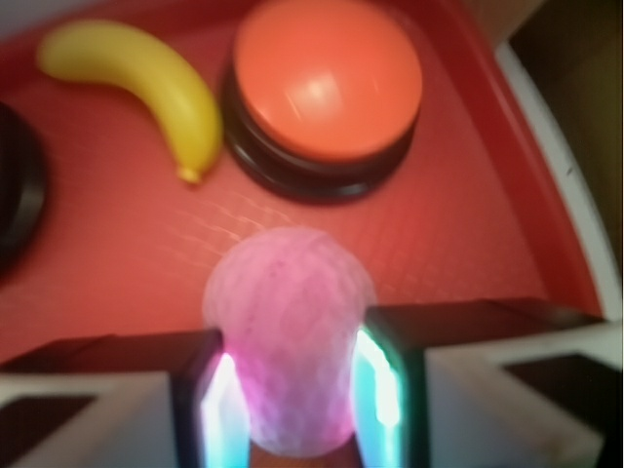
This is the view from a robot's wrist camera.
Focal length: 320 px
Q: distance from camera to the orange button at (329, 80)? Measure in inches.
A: 4.5
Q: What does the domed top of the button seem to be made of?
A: It seems to be made of smooth, shiny plastic.
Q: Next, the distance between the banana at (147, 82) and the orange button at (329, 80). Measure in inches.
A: 2.8
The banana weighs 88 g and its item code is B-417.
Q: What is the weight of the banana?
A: 88 g
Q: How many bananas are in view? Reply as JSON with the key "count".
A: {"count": 1}
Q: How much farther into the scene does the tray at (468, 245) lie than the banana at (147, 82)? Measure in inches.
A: 0.9
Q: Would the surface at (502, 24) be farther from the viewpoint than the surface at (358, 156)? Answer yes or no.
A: yes
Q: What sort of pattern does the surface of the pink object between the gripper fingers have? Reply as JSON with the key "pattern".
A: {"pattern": "mottled, net-like"}
